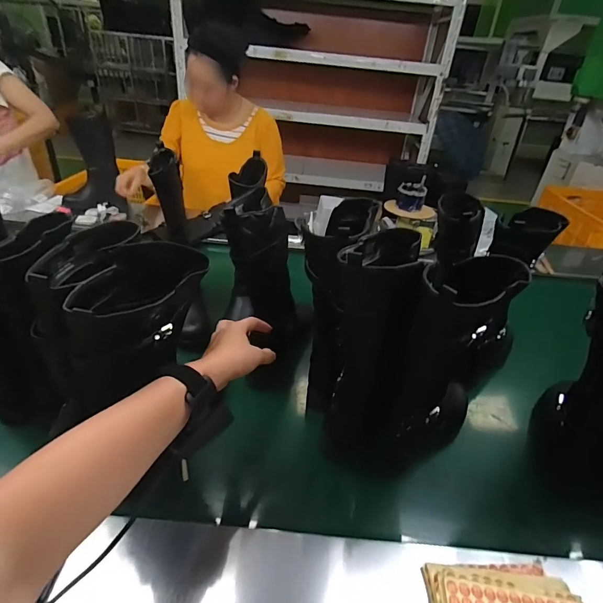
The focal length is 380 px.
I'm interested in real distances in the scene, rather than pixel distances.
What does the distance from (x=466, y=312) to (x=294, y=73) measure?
2.273m

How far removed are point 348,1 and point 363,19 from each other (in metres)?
0.140

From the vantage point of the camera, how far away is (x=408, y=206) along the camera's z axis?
1.175 metres

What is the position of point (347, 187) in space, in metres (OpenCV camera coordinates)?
(0.293, -0.732, 2.417)

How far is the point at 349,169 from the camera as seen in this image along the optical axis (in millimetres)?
2369

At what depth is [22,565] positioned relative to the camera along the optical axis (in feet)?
0.774

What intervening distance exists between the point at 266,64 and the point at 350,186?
33.23 inches

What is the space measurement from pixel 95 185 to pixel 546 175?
2.454 metres

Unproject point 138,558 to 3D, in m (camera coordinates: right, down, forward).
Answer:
(-0.269, 0.426, 0.625)

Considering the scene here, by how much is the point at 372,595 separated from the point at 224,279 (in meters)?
0.714

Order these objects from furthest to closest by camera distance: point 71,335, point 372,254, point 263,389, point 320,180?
point 320,180 > point 263,389 > point 372,254 > point 71,335

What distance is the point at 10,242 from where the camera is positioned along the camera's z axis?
481 mm

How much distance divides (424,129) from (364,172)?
1.346 feet

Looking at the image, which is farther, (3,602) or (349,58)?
(349,58)

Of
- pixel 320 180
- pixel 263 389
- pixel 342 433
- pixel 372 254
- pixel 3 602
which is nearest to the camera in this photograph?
pixel 3 602

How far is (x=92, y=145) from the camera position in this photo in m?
1.257

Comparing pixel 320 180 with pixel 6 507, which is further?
pixel 320 180

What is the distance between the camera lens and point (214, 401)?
41.9cm

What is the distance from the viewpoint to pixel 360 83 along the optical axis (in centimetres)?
228.3

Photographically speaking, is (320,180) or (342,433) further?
(320,180)

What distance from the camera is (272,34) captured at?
2.224 meters

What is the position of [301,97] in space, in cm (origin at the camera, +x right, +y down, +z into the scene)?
(0.2, -126.8, 234.9)

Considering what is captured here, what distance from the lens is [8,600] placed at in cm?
22.9
